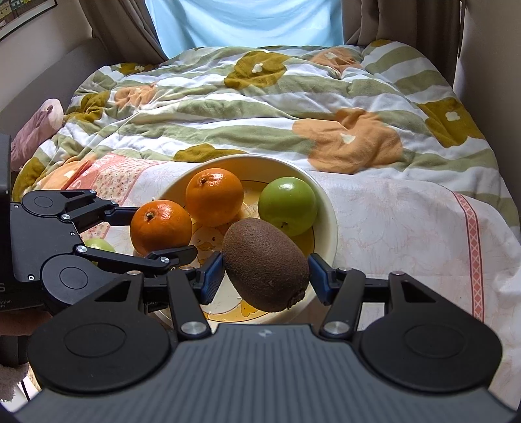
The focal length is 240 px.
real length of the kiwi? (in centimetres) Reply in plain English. 5.8 cm, roughly.
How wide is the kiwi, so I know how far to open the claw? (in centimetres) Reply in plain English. roughly 4.1 cm
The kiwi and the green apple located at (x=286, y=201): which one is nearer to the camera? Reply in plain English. It's the kiwi.
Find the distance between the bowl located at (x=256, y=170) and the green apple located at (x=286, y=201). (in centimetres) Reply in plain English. ~8.5 cm
